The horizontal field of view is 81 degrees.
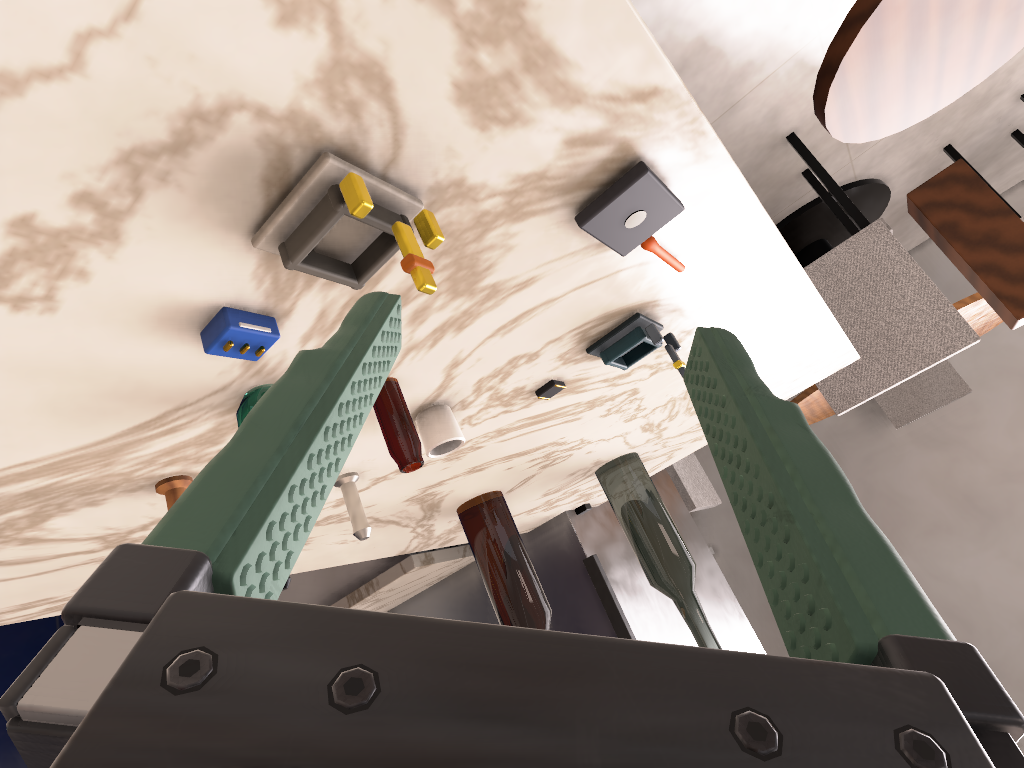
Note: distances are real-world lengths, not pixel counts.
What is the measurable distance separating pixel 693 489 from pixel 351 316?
9.603ft

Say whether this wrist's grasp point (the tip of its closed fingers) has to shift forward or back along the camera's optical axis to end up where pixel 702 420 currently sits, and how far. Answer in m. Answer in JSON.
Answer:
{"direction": "back", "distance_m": 0.018}

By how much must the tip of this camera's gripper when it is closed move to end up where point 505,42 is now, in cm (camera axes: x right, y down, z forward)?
(-1.2, -13.9, 9.8)

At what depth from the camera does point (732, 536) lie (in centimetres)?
419.1

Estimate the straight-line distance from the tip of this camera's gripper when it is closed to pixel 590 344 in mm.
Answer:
436

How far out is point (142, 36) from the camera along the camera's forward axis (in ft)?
0.679

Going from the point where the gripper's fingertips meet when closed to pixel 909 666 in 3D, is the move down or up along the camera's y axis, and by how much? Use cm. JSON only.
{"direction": "down", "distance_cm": 4.7}

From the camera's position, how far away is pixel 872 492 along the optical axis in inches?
147.40

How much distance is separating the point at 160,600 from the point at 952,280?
14.846 feet

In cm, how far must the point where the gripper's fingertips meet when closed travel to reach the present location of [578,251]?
28.7

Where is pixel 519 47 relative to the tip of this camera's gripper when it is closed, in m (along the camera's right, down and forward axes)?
(-0.006, -0.140, 0.103)

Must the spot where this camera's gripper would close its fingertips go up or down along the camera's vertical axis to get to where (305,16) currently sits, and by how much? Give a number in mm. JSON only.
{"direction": "up", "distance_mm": 124}

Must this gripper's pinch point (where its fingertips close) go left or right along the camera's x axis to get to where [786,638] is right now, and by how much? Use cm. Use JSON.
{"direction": "right", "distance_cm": 3.4}

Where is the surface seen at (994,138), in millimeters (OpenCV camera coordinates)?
(2293, -1167, 2832)

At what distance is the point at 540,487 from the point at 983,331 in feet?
9.381

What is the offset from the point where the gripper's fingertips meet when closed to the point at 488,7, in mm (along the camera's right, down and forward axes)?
(-19, -144, 81)

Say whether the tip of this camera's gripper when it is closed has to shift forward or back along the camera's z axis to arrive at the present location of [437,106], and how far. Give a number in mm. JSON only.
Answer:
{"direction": "forward", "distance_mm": 113}

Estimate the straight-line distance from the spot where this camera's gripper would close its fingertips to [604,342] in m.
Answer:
0.425

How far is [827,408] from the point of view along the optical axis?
2.976m

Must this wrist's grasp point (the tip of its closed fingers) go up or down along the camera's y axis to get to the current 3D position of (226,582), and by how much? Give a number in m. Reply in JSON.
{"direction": "down", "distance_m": 0.039}
